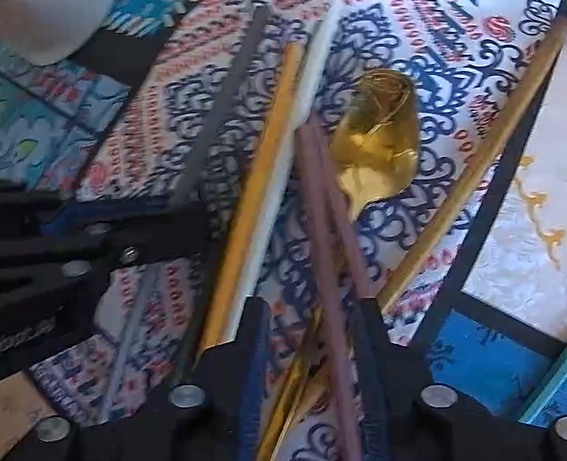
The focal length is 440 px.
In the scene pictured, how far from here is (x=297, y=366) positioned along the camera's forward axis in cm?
14.7

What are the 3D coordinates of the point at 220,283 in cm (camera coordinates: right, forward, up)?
(-2.2, 15.4, -1.9)

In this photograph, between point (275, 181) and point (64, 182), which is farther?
point (64, 182)

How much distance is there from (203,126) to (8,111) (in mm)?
160

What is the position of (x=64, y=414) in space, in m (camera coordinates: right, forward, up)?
(-0.103, 0.176, -0.087)

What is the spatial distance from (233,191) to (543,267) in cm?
11.9

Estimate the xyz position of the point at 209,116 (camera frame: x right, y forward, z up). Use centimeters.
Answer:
(-3.3, 18.7, 5.0)

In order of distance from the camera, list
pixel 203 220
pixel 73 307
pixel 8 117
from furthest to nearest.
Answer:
pixel 8 117, pixel 203 220, pixel 73 307

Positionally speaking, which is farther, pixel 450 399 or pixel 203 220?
pixel 203 220

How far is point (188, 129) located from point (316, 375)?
116 millimetres

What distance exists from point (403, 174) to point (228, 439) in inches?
4.21

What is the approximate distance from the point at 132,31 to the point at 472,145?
0.19 m

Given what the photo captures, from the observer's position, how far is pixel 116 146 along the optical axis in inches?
7.87

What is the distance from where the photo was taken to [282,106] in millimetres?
156

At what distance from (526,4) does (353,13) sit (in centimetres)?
7.9

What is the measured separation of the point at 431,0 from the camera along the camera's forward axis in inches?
6.58

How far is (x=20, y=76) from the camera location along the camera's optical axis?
0.25m

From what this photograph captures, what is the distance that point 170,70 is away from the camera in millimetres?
201

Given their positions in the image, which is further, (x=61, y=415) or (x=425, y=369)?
(x=61, y=415)

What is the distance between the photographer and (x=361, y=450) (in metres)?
0.13

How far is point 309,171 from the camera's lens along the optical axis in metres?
0.15

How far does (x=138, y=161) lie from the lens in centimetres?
19.3

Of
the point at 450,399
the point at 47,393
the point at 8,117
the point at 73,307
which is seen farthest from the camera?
the point at 8,117
